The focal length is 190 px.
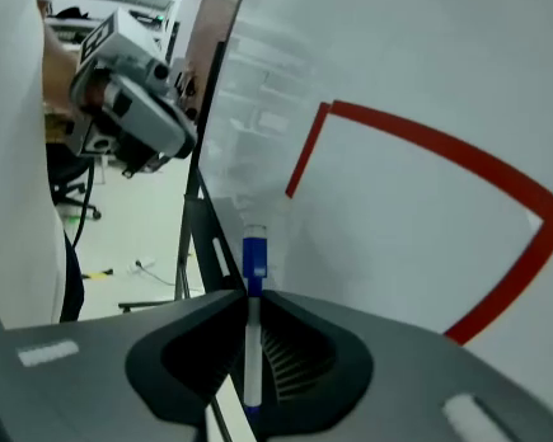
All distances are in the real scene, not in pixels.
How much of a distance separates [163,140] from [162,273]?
3.692 ft

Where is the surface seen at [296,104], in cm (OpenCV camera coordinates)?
(1.9, -9.9, 14.6)

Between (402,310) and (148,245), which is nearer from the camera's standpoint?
(402,310)

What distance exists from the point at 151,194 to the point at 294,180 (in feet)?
5.505

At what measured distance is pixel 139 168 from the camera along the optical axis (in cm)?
17.5

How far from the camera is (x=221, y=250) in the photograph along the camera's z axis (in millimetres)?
267

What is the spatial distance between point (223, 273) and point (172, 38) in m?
5.621

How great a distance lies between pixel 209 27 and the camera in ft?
8.994

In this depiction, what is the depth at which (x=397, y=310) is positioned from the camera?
9.0cm

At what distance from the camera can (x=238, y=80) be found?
247 mm

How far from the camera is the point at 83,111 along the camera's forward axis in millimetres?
114

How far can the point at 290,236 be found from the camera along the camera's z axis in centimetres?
16.1

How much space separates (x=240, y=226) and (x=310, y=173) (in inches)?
5.07

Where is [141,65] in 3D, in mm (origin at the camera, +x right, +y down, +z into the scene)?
(-142, -164, 133)

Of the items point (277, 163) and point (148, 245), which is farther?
point (148, 245)

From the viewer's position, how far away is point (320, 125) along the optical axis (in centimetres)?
12.7

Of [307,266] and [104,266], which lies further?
[104,266]

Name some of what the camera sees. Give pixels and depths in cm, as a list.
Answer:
- blue cap (254, 255): 12.2 cm
- dark ledge (209, 249): 26.8 cm
